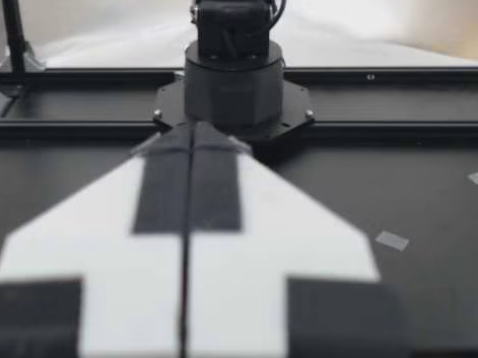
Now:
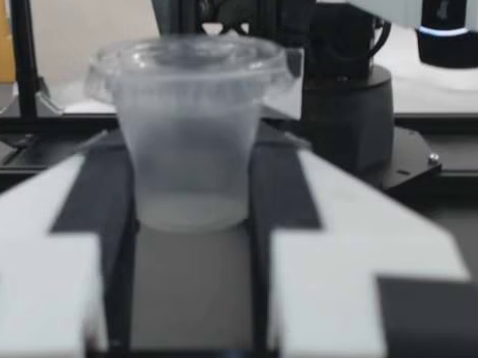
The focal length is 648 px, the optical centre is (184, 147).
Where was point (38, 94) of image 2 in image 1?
[25, 55]
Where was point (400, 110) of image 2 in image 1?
[310, 60]
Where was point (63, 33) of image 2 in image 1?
[43, 3]
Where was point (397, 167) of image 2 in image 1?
[282, 121]
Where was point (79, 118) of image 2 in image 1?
[60, 72]
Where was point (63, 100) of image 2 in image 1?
[44, 55]
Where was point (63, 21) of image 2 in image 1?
out of view
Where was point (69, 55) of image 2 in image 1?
[49, 19]
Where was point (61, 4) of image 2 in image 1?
out of view
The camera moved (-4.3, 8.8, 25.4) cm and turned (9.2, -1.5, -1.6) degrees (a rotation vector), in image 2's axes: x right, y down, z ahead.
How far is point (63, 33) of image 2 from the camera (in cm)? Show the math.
Match in image 1: (43, 3)
Lens distortion: small
With the camera's turn undone = (43, 3) rotated by (-9.2, 1.5, 1.6) degrees = (66, 106)
Parallax in y = 106 - 33 = 73 px
Pixels from centre = 106 - 147 = -41 px
Depth = (focal length * move down - pixels from centre * move ahead) / parallax = (648 * 8.8 - (-41) * 25.4) / 73 = (5702.4 - (-1041.4)) / 73 = 6743.8 / 73 = 92.4 cm
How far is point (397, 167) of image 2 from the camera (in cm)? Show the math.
Match in image 1: (282, 121)
Lens distortion: small
With the camera's turn undone = (282, 121) rotated by (-9.2, 1.5, 1.6) degrees = (299, 229)
Parallax in x = 299 - 397 = -98 px
Pixels from centre = 299 - 184 = 115 px
Depth = (focal length * move right - pixels from centre * move ahead) / parallax = (648 * (-4.3) - 115 * 25.4) / (-98) = (-2786.4 - 2921) / (-98) = -5707.4 / (-98) = 58.2 cm
